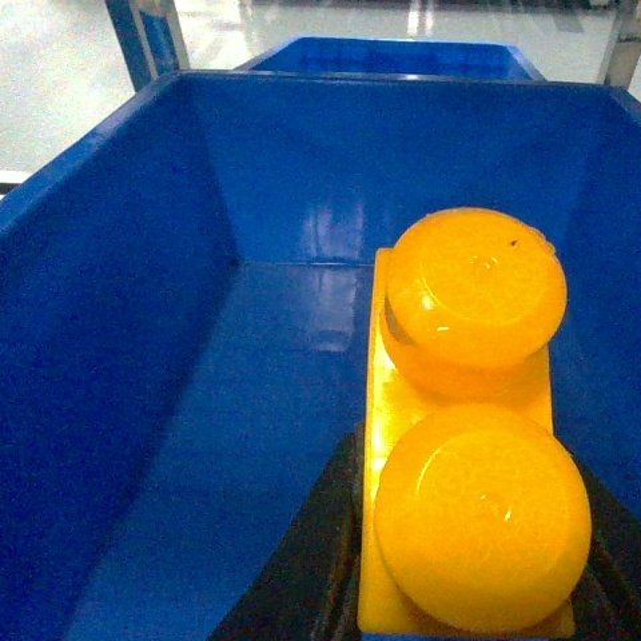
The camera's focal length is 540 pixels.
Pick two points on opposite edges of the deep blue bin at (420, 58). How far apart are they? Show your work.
Real size ≈ 34.6 cm
Edges: (265, 53), (531, 63)
Apparent size = √((531 - 265)² + (63 - 53)²) = 266 px
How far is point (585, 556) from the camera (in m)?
0.065
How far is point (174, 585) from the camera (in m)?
0.287
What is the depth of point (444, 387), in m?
0.075
